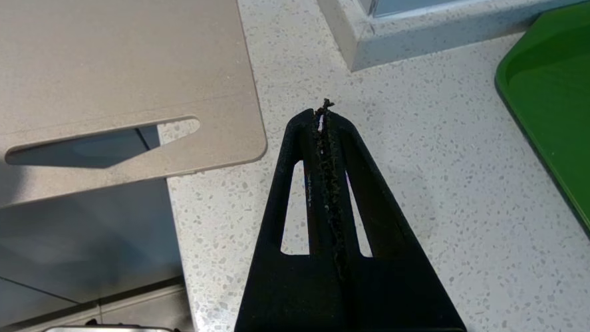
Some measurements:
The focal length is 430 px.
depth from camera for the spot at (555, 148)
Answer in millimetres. It's roughly 342 millimetres from the lens.
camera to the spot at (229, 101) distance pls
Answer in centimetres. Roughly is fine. 34 centimetres, roughly.
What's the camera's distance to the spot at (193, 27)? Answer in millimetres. Its depth is about 374 millimetres.
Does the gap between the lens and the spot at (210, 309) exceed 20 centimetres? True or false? true
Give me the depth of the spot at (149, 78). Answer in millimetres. Looks like 351 millimetres.
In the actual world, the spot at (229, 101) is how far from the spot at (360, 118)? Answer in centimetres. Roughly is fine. approx 11 centimetres
